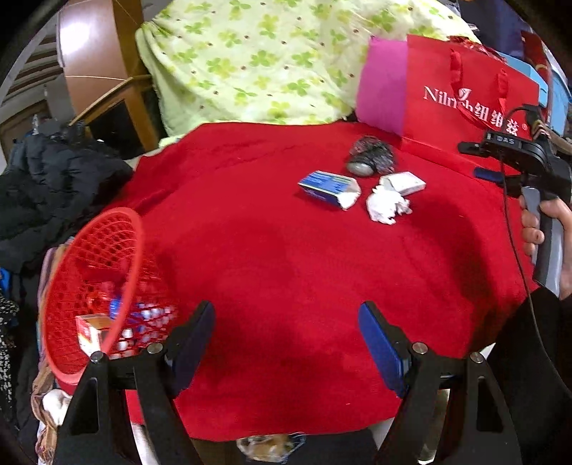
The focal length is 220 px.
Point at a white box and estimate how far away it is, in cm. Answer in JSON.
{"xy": [403, 183], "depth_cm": 34.5}
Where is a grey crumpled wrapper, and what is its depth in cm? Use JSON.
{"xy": [371, 157], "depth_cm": 39.0}
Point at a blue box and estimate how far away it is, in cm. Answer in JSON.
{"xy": [329, 188], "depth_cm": 33.8}
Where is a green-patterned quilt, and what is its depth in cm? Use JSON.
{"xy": [257, 60], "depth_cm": 74.2}
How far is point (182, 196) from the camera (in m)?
0.497
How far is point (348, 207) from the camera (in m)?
0.355
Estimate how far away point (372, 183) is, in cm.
39.0
